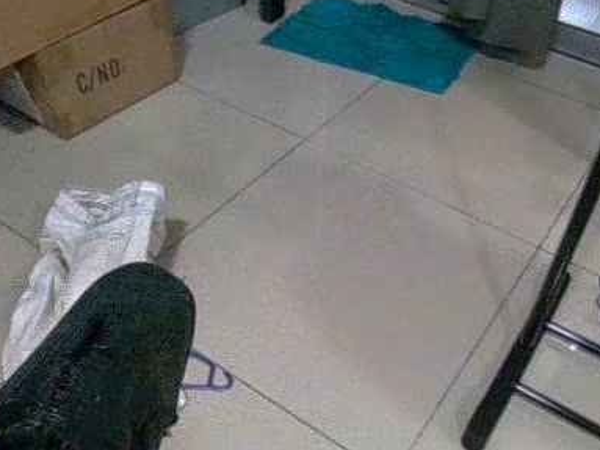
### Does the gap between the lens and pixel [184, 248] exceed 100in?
No.

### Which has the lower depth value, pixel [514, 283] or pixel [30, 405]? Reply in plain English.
The nearer one is pixel [30, 405].

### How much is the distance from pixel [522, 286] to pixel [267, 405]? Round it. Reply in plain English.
18in or so.

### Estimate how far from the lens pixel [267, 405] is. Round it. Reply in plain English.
Depth: 35in.

